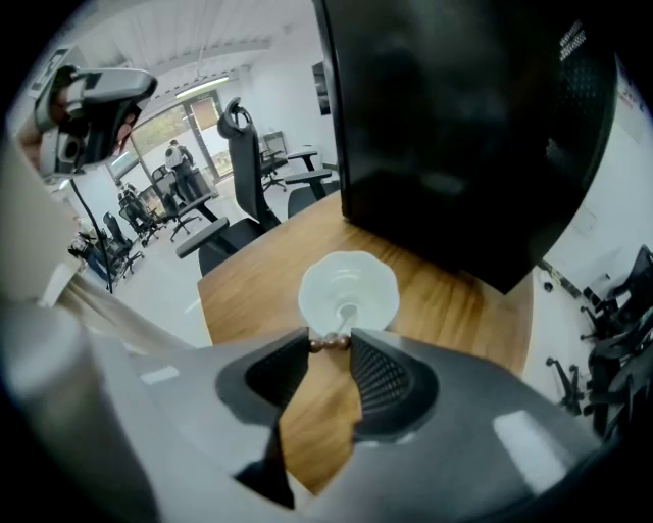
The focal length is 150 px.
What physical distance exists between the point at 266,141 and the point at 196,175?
180.1 cm

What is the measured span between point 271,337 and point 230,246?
2.088 ft

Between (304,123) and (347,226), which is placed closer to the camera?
(347,226)

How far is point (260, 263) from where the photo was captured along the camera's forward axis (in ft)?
1.038

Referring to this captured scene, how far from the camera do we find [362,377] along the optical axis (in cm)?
9.2

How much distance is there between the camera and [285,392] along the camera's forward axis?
0.259ft

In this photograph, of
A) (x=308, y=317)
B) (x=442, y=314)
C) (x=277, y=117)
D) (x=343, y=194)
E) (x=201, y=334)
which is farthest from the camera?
(x=277, y=117)

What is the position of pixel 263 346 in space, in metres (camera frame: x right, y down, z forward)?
(-0.036, 0.050, 0.073)

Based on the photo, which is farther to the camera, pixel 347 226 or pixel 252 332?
pixel 347 226

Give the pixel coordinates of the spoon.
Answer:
(346, 312)

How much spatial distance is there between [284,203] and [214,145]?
11.646ft

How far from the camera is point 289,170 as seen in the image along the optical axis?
2.952 m

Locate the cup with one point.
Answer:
(348, 291)

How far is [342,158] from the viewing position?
25.8 centimetres

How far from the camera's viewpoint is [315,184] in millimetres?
720

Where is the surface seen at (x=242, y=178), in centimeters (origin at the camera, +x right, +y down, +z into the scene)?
(-44.5, -39.9, 67.4)

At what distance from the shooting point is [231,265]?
0.323 m

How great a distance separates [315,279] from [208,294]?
0.271 meters

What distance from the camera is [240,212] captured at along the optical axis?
7.541 feet
